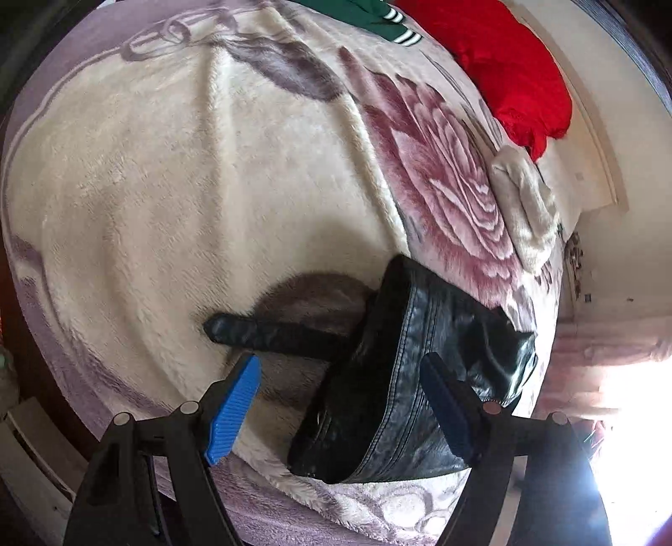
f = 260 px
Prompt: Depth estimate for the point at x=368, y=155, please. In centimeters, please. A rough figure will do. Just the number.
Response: 26

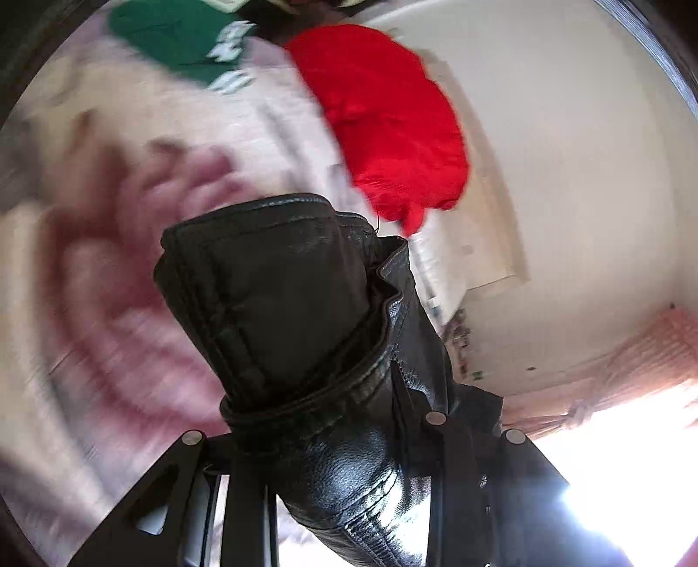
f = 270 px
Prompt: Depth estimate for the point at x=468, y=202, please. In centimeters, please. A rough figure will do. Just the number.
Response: 123

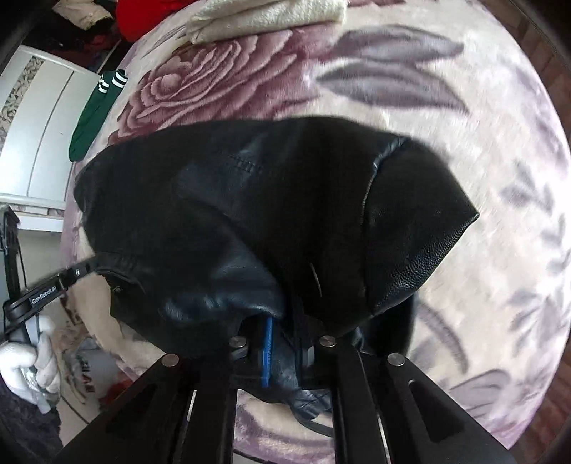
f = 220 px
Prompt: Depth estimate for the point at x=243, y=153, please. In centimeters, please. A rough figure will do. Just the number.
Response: 16

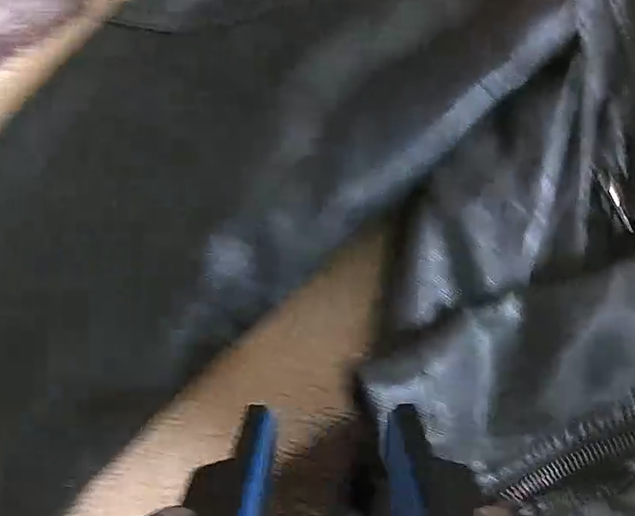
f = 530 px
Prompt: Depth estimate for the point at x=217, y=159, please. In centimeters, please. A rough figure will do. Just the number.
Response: 18

